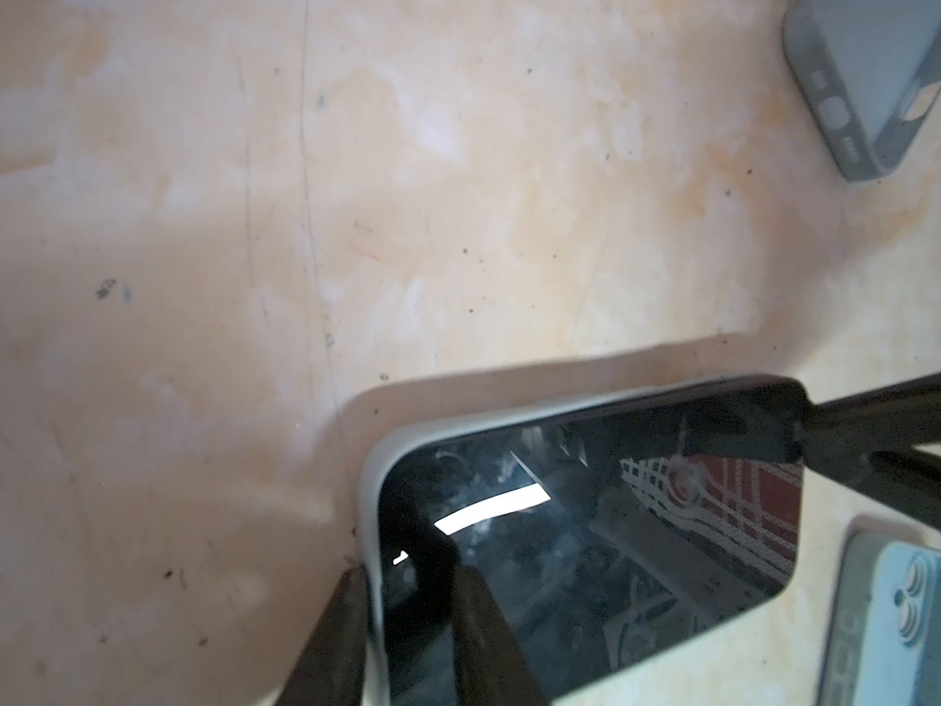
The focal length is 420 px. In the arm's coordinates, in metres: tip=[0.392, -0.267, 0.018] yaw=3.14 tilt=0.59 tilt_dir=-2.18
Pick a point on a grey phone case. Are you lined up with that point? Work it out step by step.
Grey phone case: pixel (870, 42)
Spot straight below the gripper: (407, 597)
Gap right in the image ≈ 0.207 m
Gap up in the image ≈ 0.171 m
Image right, in the arm's axes = (cos(yaw), sin(yaw)) = (cos(3.14), sin(3.14)) = (-1.000, 0.002)
Image up, in the arm's axes = (-sin(yaw), cos(yaw)) = (-0.002, -1.000)
Move = gap right × image right + gap up × image up = 0.207 × (-1.000, 0.002) + 0.171 × (-0.002, -1.000) = (-0.207, -0.171) m
Target = tip + move = (0.392, -0.267) + (-0.207, -0.171) = (0.185, -0.438) m
Distance to move = √((-0.207)² + (-0.171)²) = 0.268 m
Lined up (within 0.02 m)? 0.268 ≥ 0.02, so no
